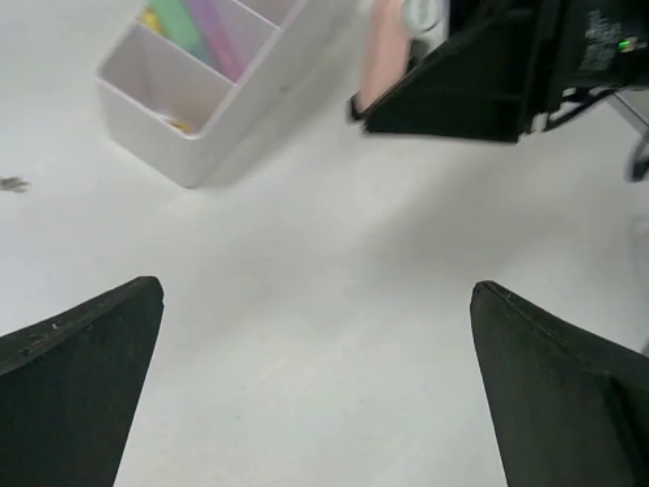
1. Point column 580, row 284 farther than point column 559, row 38 by?
[1] 119 millimeters [2] 251 millimeters [3] 173 millimeters
2
2. farther from camera: point column 274, row 341 or point column 554, row 81?
[1] point column 554, row 81 [2] point column 274, row 341
2
3. Which sits in front relative to the camera, point column 495, row 347 or point column 501, row 20?
[1] point column 495, row 347 [2] point column 501, row 20
1
4. Is point column 521, row 418 nearer than 70 millimeters to the camera or not?
[1] No [2] Yes
1
5. Between point column 501, row 20 and point column 559, row 38, how far is it?
[1] 53 millimeters [2] 30 millimeters
2
